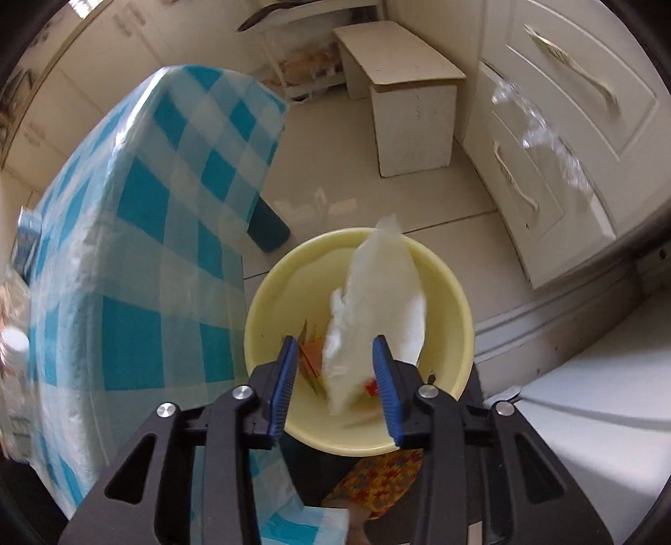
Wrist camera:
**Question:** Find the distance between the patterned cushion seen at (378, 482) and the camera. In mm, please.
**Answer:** 315 mm, roughly.

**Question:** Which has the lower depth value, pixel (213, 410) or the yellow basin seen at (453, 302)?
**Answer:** I'd say pixel (213, 410).

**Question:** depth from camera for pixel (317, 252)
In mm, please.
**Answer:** I'd say 257 mm.

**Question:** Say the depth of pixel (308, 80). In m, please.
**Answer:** The depth is 0.589 m.

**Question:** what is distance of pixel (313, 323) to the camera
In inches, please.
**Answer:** I'd say 13.6 in.

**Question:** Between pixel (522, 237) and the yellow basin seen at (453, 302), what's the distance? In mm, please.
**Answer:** Around 264 mm, point to point.

